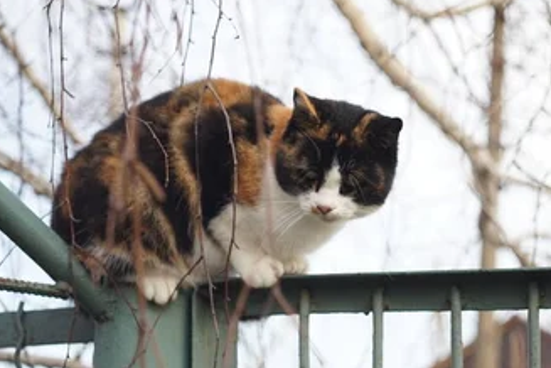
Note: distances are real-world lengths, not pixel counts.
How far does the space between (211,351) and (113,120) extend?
115 centimetres

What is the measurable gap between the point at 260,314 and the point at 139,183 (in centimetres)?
71

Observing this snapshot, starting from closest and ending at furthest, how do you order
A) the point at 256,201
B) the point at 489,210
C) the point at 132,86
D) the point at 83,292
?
the point at 132,86 → the point at 83,292 → the point at 256,201 → the point at 489,210

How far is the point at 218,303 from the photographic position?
2176mm

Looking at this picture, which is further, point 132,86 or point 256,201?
point 256,201

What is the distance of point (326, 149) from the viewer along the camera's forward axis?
10.9ft

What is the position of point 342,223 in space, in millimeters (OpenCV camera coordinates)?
(186, 109, 3438)

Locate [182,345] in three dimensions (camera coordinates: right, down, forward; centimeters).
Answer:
(-15, 27, 208)

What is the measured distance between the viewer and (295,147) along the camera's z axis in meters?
3.33

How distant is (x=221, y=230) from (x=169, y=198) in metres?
0.19

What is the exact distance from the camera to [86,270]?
204cm

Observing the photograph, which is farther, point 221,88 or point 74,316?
point 221,88

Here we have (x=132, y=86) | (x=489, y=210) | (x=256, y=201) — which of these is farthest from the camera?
(x=489, y=210)

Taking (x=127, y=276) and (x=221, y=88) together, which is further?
(x=221, y=88)

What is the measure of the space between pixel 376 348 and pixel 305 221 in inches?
55.0

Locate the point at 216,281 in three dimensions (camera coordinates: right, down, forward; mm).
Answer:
(-112, 184, 2380)

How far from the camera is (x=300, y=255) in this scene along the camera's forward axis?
338cm

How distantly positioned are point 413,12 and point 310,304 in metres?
2.52

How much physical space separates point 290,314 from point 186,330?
0.29 metres

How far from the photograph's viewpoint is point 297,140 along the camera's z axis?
3340mm

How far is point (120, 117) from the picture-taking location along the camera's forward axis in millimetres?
3018

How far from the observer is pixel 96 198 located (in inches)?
114

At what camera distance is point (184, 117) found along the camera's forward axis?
305 cm
